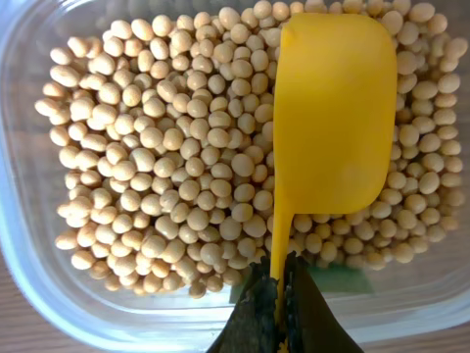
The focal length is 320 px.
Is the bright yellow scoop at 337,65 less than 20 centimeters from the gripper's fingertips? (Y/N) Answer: Y
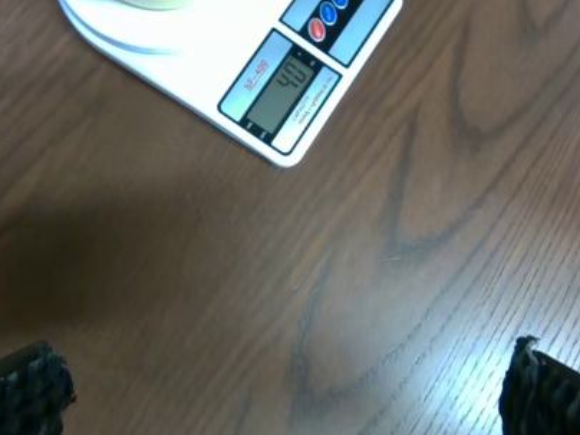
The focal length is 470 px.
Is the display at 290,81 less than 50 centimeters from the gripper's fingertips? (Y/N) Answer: Y
